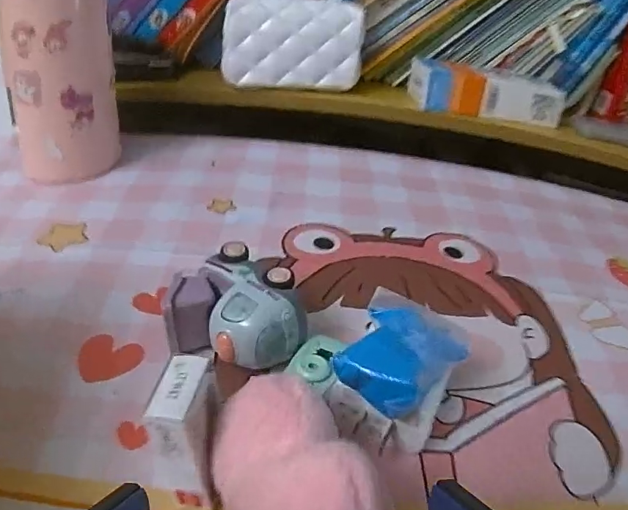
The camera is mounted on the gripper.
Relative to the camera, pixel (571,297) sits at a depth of 33.9 cm.
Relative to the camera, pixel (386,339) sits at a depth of 20.9 cm.
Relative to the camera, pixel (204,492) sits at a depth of 18.3 cm.
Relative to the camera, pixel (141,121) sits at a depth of 51.6 cm.
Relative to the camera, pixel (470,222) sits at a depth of 40.5 cm.
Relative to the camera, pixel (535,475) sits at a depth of 21.8 cm.
